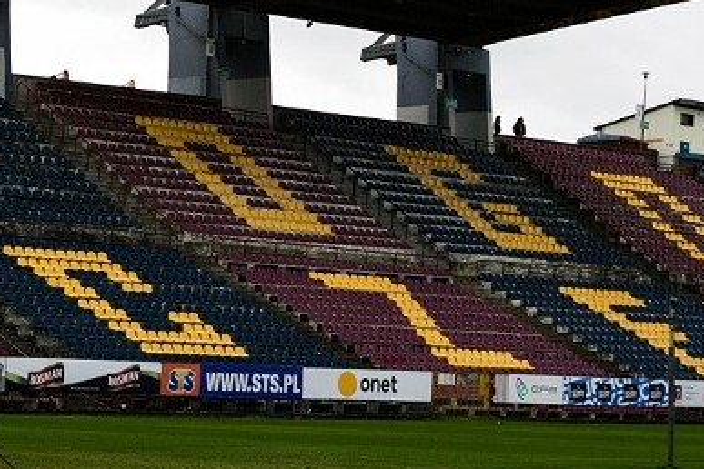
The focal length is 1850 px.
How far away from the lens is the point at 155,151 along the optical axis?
240 ft

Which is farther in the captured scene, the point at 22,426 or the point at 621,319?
the point at 621,319

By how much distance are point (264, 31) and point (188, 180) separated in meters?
9.89

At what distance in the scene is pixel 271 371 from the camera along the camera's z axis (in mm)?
56332

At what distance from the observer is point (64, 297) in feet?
197

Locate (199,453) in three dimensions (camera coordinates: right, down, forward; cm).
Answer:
(-295, 423, 3574)

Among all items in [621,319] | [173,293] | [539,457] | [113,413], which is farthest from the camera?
[621,319]

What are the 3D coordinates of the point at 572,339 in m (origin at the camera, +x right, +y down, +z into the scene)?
(8.40, 3.99, 70.37)

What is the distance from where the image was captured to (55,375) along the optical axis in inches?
2054

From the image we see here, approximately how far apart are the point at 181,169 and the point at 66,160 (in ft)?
15.7

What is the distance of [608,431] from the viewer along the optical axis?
5486cm

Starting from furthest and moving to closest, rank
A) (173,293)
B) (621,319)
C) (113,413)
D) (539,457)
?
(621,319) → (173,293) → (113,413) → (539,457)

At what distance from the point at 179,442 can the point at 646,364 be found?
111ft

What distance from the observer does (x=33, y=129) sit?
71.3m

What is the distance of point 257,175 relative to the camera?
7471 cm

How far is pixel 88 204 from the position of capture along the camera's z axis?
67516 mm

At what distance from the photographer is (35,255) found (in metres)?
62.7

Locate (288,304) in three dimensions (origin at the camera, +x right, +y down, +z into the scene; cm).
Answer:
(-225, 248, 6551)

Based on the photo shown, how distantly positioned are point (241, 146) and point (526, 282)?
42.9ft

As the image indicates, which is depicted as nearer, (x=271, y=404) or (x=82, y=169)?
(x=271, y=404)

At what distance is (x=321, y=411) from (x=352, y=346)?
17.5 feet

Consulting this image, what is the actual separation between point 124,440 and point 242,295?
26089 mm

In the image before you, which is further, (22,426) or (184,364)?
(184,364)
